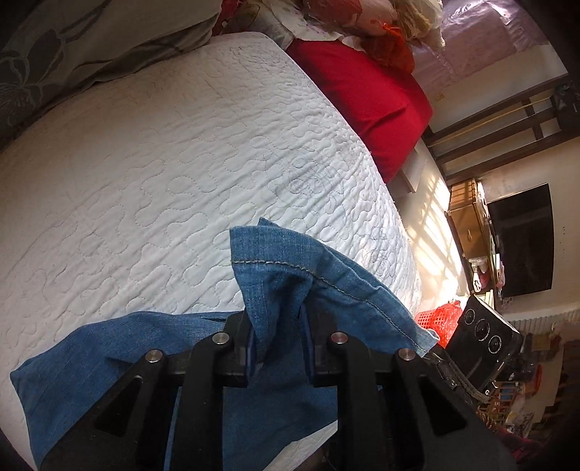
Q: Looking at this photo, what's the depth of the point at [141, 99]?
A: 0.195 m
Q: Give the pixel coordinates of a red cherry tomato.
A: I don't see any red cherry tomato in this image.
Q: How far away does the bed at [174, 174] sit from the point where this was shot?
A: 0.205 m
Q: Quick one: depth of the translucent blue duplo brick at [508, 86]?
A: I can't answer that: there isn't a translucent blue duplo brick in the photo.
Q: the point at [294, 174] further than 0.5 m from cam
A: no
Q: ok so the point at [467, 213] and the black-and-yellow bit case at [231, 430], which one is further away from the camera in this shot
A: No black-and-yellow bit case in view, so I can't say.
